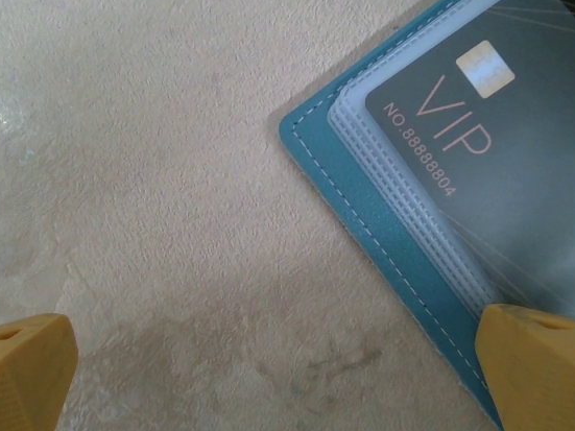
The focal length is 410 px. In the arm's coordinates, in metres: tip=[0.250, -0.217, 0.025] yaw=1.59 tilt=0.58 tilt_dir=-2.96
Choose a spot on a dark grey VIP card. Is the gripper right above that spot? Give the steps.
Dark grey VIP card: pixel (502, 140)
Going straight down, the gripper lands at: (275, 317)
Gap right in the picture: about 0.054 m
Gap up in the picture: about 0.043 m
Picture right, in the arm's axes = (cos(yaw), sin(yaw)) = (cos(1.59), sin(1.59)) = (-0.019, 1.000)
Picture up, in the arm's axes = (-sin(yaw), cos(yaw)) = (-1.000, -0.019)
Move = gap right * picture right + gap up * picture up = 0.054 * (-0.019, 1.000) + 0.043 * (-1.000, -0.019) = (-0.044, 0.053) m
Goal = tip + move = (0.250, -0.217) + (-0.044, 0.053) = (0.206, -0.164) m
Length of the move = sqrt((-0.044)^2 + 0.053^2) = 0.069 m
Lined up (within 0.02 m)? 0.069 >= 0.02, so no
